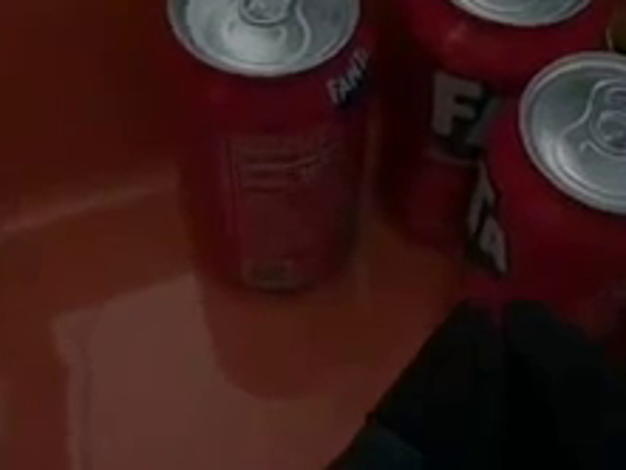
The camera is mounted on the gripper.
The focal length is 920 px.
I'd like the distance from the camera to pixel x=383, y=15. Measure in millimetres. Somewhere near 341 millimetres.
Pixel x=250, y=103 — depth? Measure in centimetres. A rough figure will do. Pixel x=250, y=103 sits about 26 centimetres away.
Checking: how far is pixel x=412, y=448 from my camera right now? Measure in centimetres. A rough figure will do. I'd say 7 centimetres.
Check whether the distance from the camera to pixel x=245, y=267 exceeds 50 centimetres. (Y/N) N.
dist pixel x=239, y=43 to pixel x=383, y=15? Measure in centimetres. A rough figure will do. Best guess: 10 centimetres.
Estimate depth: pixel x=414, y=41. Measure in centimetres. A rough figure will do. Roughly 28 centimetres.
